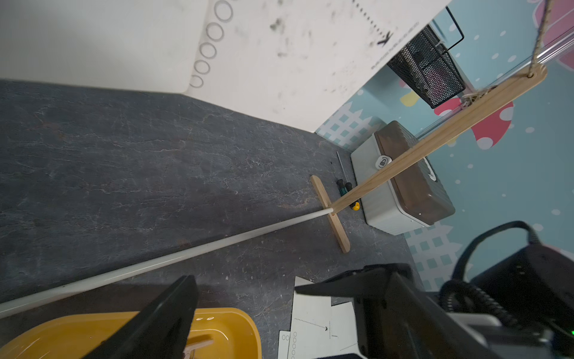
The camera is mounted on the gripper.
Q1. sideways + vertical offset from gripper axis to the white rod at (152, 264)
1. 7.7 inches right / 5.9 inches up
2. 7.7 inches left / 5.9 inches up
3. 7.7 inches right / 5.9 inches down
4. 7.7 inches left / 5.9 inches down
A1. 4

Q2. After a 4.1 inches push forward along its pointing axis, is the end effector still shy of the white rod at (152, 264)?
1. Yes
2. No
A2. 1

